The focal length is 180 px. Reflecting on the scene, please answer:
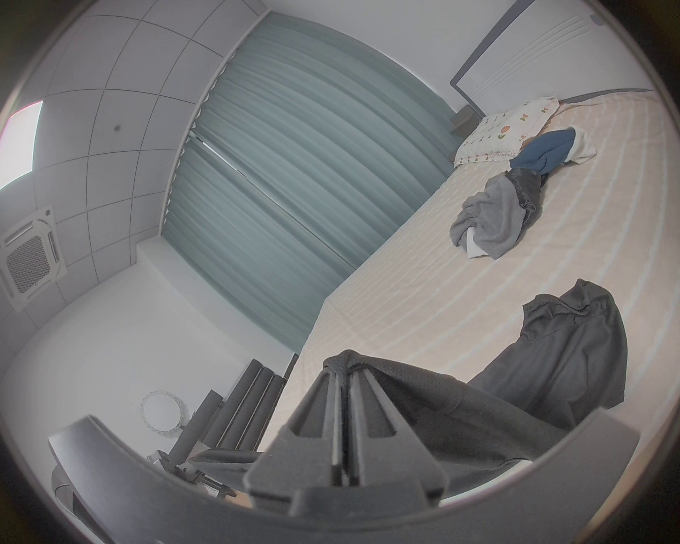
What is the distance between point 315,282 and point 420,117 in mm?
1863

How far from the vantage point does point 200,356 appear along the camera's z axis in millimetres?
1864

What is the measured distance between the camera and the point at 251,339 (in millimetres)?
2286

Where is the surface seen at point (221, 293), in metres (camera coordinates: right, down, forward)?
(-1.705, 0.307, 2.353)

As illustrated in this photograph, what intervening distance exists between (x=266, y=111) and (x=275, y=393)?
3.109 meters

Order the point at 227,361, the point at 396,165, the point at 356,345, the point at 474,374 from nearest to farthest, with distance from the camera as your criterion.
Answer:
1. the point at 474,374
2. the point at 356,345
3. the point at 396,165
4. the point at 227,361

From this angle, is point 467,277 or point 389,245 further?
point 389,245

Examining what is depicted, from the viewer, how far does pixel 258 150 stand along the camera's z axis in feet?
4.815

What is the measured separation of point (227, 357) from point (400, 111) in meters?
3.296

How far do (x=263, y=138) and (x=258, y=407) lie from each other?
2875 mm

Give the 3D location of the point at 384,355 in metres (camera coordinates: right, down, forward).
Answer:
(0.129, 0.235, 0.486)

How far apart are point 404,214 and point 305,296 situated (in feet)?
4.465

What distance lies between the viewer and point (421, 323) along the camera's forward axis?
1.494 feet

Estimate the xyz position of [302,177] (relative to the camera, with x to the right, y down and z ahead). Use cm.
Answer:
(-33.7, -85.7, 152.9)

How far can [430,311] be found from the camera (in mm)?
460

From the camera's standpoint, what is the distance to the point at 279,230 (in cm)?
178.9

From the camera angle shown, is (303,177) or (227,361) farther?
(227,361)

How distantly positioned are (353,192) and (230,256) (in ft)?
5.365

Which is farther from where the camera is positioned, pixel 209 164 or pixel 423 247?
pixel 209 164

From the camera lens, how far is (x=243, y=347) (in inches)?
84.21

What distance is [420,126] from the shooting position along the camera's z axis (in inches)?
46.53

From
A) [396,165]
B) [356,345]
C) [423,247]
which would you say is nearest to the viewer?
[356,345]

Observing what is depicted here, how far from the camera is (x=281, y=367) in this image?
2.310 m
